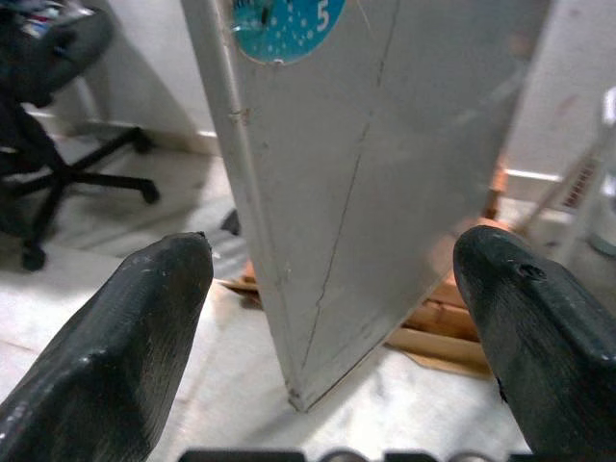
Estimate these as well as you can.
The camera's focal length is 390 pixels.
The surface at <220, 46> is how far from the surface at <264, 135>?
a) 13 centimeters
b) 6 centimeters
b) 6 centimeters
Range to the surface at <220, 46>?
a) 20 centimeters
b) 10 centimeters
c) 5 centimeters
a) 20 centimeters
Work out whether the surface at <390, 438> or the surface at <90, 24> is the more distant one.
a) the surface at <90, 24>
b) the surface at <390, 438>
a) the surface at <90, 24>
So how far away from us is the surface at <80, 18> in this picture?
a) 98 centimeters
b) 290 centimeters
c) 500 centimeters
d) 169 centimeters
a) 98 centimeters
